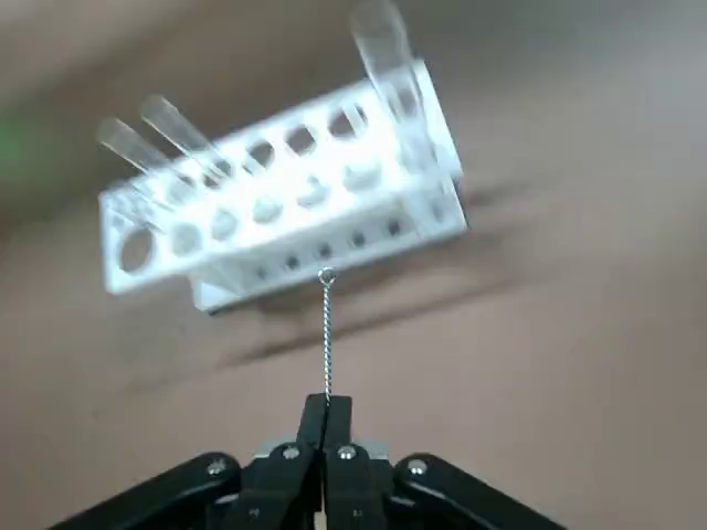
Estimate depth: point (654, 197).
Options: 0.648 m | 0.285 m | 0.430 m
0.285 m
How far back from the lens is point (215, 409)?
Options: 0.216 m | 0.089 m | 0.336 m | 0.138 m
0.336 m
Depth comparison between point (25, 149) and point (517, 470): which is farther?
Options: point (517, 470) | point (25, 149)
point (25, 149)
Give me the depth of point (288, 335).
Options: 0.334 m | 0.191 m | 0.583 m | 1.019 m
0.334 m
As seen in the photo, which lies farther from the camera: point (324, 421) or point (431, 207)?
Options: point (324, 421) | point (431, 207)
point (431, 207)
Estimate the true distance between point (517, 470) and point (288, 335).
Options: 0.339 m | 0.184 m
0.184 m
